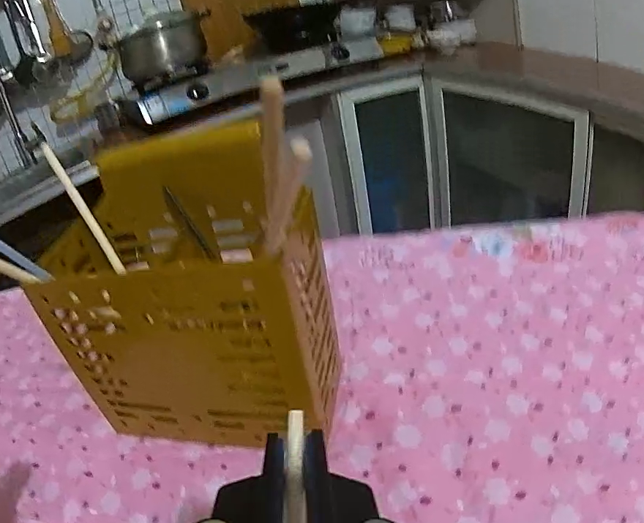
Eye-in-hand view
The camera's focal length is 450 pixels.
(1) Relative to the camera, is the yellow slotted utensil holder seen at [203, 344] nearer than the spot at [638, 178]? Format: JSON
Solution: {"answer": true}
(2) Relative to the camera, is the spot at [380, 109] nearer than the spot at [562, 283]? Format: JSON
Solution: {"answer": false}
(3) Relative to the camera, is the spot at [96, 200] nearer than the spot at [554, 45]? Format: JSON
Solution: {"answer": true}
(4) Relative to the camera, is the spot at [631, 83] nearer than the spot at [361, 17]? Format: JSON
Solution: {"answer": true}
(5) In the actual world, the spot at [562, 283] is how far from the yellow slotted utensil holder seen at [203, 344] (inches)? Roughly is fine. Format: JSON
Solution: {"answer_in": 11}
